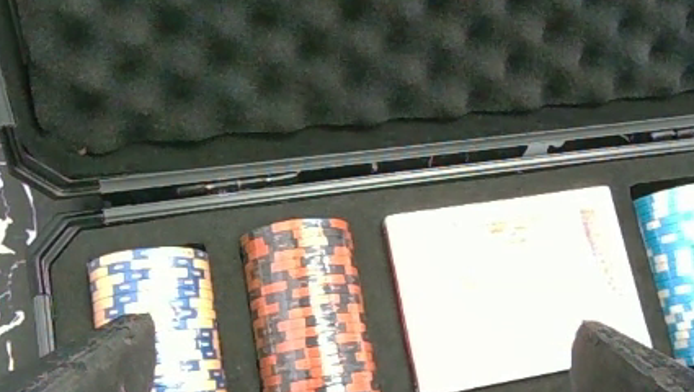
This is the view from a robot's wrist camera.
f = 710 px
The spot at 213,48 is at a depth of 24.7 cm.
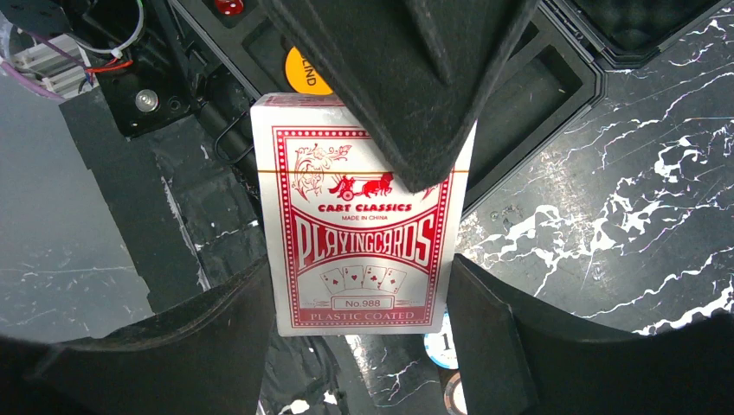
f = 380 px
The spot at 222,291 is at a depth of 10.1 cm.
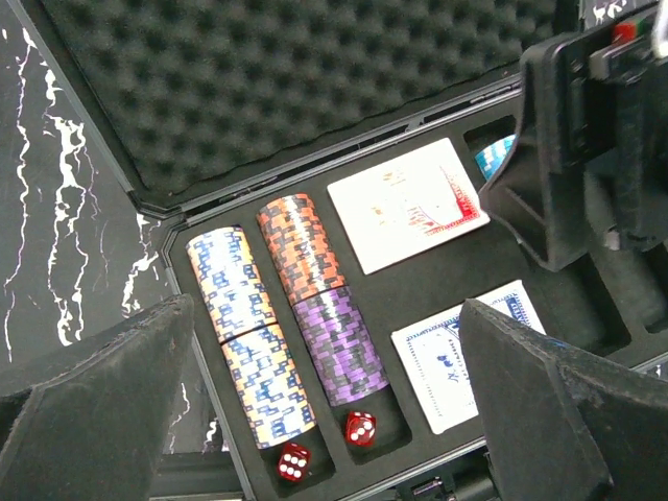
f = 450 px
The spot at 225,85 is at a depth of 29.3 cm.
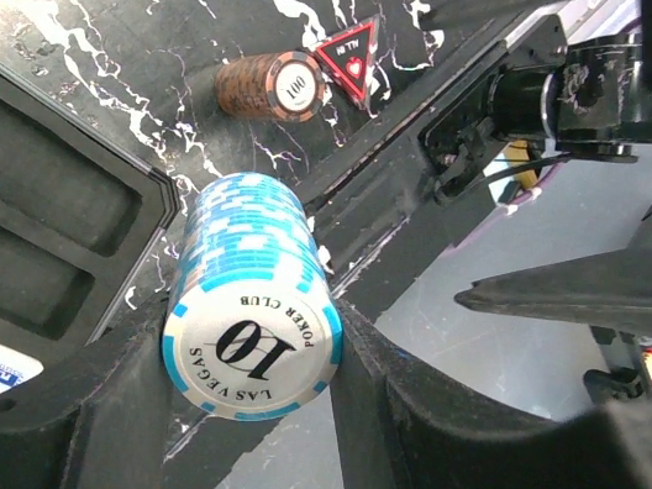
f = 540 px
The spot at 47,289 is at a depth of 27.7 cm.
